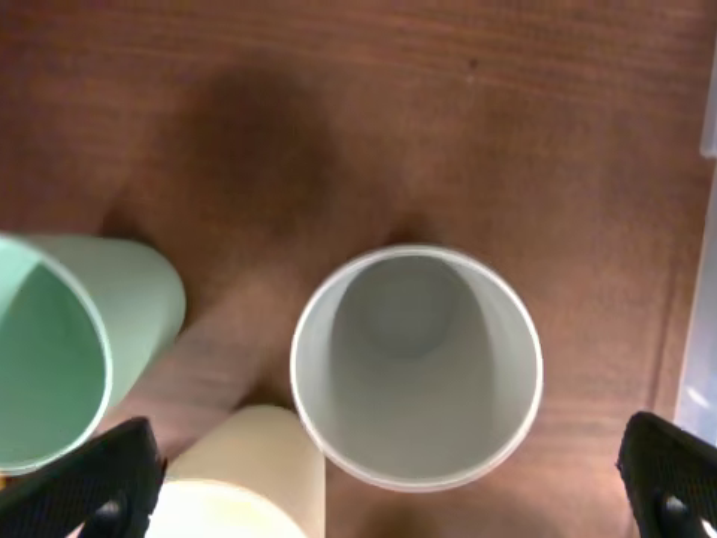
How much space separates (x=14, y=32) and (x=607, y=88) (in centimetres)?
26.6

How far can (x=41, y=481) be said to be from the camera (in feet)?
0.23

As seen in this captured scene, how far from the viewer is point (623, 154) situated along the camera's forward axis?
0.698 ft

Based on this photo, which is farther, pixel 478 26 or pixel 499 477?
pixel 499 477

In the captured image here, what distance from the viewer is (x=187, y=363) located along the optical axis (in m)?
0.24

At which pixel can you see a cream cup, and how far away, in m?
(248, 478), 0.165 m

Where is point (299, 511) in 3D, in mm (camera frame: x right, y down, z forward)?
(-20, 84, 169)

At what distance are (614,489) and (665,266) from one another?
0.380 ft

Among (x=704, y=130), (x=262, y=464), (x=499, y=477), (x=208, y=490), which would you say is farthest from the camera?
(x=499, y=477)

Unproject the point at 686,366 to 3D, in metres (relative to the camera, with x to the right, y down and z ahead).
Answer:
(0.160, 0.048, 0.223)

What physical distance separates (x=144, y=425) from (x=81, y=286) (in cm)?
7.7

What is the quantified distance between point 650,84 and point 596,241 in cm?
7.4

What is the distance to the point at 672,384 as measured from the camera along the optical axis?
22.6cm

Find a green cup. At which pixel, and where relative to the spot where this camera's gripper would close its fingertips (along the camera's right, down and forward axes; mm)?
[8, 351], offset (-145, -1, 107)

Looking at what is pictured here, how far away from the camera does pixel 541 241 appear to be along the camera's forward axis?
221 millimetres

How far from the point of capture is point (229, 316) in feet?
0.78

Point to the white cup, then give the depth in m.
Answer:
[417, 366], 0.229 m

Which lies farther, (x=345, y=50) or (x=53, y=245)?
(x=345, y=50)

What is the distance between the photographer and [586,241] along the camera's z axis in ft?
0.72

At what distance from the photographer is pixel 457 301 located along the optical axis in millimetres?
227
